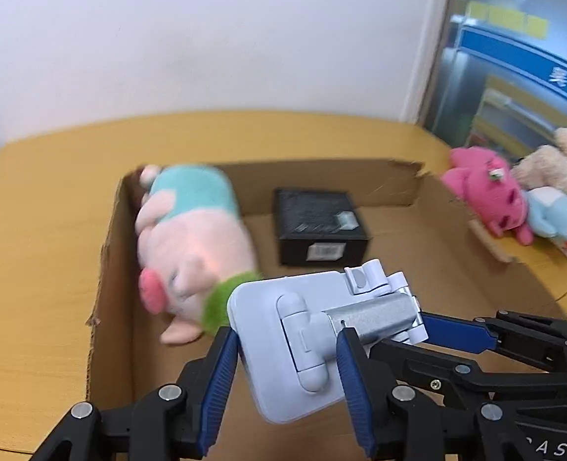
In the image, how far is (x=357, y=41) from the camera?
0.749m

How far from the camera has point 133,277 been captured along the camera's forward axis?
274 millimetres

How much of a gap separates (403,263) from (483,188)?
253 mm

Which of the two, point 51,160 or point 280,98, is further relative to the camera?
point 280,98

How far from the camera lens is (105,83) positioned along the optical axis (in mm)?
622

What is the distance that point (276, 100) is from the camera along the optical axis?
81.1 cm

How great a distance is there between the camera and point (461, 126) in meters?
0.861

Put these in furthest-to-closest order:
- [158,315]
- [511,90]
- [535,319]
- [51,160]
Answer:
[511,90] → [51,160] → [158,315] → [535,319]

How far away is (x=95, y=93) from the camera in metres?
0.627

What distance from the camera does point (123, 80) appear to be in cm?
63.8

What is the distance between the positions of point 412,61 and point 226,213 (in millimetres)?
915

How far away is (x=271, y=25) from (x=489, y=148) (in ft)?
2.401

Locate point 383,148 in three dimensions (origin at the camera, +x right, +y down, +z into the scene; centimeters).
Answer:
(24.6, -20.6, 70.4)

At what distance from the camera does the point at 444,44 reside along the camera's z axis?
2.525ft

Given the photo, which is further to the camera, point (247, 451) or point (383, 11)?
point (383, 11)

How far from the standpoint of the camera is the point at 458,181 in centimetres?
50.9

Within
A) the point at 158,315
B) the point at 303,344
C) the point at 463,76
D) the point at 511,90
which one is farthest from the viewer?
the point at 463,76

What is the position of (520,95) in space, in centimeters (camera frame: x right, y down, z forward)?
(67.4, -40.4, 61.0)

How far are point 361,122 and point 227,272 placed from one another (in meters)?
0.774

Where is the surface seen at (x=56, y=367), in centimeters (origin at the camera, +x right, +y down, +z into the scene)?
(-21.7, 12.5, 20.6)

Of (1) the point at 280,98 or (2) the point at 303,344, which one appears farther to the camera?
(1) the point at 280,98

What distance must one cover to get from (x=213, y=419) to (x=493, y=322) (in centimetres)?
15.8

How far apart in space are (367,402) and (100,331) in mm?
169
